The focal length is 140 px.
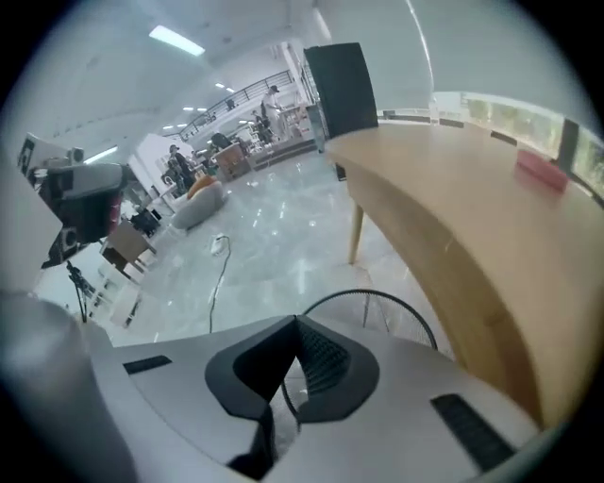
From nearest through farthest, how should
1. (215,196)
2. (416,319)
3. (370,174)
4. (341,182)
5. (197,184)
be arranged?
(370,174), (416,319), (341,182), (197,184), (215,196)

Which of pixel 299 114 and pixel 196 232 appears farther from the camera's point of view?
pixel 299 114

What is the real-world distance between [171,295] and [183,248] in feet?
2.36

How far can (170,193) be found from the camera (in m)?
3.68

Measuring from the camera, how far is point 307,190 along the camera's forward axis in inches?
50.19

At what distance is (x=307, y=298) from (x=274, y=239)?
0.47m

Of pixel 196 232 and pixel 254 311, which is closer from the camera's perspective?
pixel 254 311

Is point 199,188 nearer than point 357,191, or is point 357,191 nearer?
point 357,191

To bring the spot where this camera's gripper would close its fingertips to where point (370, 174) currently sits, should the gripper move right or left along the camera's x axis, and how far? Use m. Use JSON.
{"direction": "right", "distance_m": 0.076}

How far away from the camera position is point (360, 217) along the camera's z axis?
1.310 feet

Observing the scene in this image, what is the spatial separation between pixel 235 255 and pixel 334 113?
4.097ft

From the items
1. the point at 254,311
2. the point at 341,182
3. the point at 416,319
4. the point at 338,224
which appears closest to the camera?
the point at 416,319

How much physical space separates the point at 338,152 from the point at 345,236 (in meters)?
0.55

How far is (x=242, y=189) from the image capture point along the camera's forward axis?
2.19m

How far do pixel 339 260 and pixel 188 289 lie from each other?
101.4cm

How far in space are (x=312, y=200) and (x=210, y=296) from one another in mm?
967

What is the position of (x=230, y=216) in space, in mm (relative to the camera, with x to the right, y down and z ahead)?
(-753, -289, 1462)

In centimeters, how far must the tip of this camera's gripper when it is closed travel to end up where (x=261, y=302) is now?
55.1

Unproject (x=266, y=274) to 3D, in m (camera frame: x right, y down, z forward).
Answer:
(-0.165, 0.160, 0.701)

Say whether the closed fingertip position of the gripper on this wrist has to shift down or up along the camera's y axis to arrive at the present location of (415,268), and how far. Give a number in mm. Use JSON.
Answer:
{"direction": "up", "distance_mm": 23}

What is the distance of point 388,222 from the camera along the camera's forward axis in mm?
181

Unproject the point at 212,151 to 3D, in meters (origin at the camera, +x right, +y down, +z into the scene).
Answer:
(-2.689, -2.853, 3.573)

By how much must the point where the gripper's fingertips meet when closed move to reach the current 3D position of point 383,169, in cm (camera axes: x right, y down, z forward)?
(8.7, -12.3, 0.8)

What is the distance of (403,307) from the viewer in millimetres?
390

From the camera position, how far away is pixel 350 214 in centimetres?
81.5

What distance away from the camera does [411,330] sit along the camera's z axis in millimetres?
334

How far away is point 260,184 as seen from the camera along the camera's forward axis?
199.7cm
